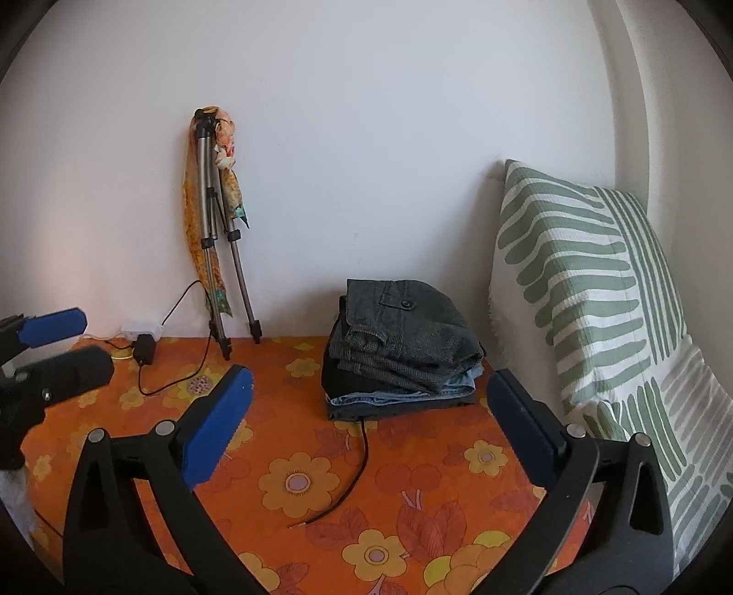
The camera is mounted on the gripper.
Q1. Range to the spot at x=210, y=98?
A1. Around 15.7 in.

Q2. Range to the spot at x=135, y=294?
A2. Around 21.0 in.

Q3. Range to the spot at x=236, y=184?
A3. Around 16.5 in.

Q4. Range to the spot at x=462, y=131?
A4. Around 19.3 in.

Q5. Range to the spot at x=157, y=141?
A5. Around 16.2 in.

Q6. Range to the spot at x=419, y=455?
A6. Around 13.6 in.

